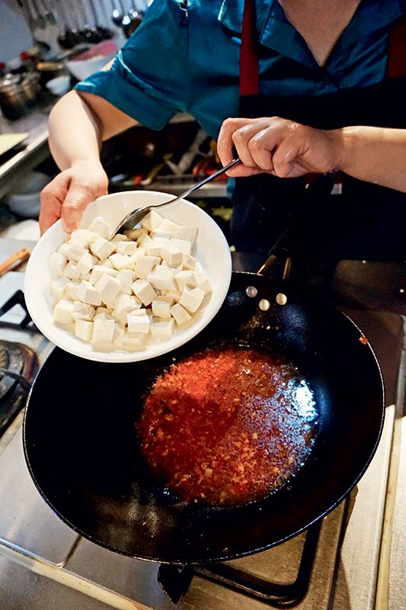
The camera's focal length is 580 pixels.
Is it more than 0.33 m from the camera to the metal spoon located at 148,208?
=> Yes.
What distance separates the black wok located at 148,511 from the pile of tofu cubes located at 128,283? Tell me briefly.
=> Roughly 0.206 m in a straight line.
For this photo, is the black wok or the white ceramic bowl located at 114,213 closer to the camera? Answer in a sentence.
=> The black wok sits closer.
Not the pixel distance, the real one: how far is the white ceramic bowl located at 114,213 from the metal spoon located at 148,208? Answer in a sentence.
=> I'd say 0.038 m.
Which one is more in the foreground, the pile of tofu cubes or pixel 329,264? Tell me briefly.
=> The pile of tofu cubes, it seems.
What distance separates pixel 251,18 from the camera? Tell me briefly.
=> 0.585 m, roughly.
distance from camera to pixel 404,176? Answer in a sentence.
=> The depth is 0.558 m.
